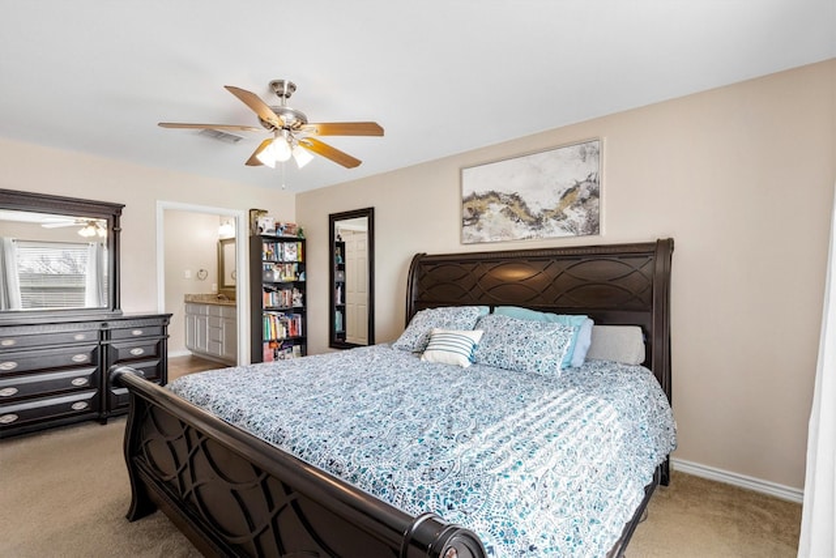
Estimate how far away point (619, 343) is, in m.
2.604
